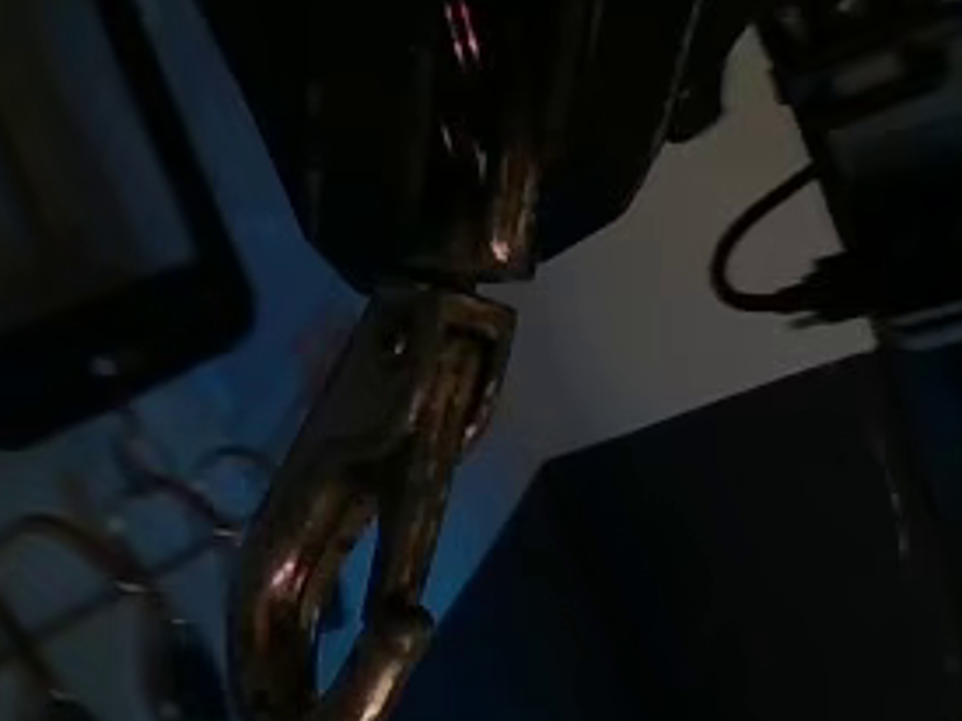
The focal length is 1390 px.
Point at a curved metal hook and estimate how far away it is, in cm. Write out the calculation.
Location: (407, 400)
Edges: (262, 501), (434, 549)
Span in pixels = √((434 − 262)² + (549 − 501)²) = 179 px
True span ≈ 1.3 cm
Distance from the camera = focal length × true span / span in pixels = 1390 × 1.3 / 179 = 10.1 cm
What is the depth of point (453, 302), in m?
0.095
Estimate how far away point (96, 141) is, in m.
0.258
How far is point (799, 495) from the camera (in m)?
0.849
